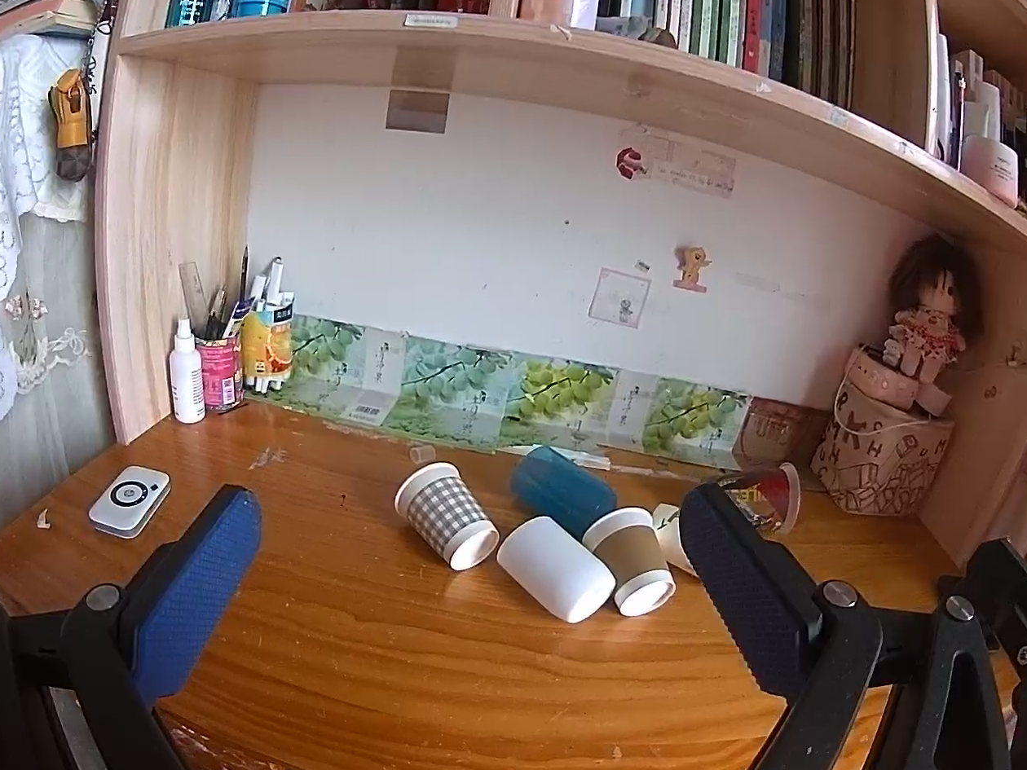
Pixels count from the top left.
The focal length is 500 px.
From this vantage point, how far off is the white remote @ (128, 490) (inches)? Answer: About 15.7 in.
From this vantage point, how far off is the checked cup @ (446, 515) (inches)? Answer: About 16.5 in.
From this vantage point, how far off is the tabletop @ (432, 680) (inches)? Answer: About 12.0 in.
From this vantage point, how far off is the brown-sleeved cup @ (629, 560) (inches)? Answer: About 15.1 in.
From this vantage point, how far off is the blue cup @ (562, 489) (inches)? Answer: About 19.3 in.
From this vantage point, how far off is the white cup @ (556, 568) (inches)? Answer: About 14.8 in.
